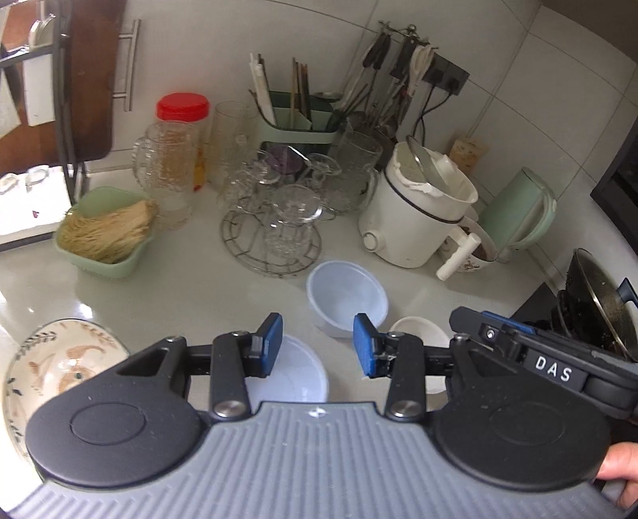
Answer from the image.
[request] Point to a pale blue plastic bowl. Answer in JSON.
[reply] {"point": [346, 297]}
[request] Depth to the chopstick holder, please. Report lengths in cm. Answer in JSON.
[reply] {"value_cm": 50.9}
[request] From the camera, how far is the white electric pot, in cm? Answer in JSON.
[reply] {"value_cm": 45.0}
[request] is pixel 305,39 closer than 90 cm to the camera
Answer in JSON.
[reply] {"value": true}
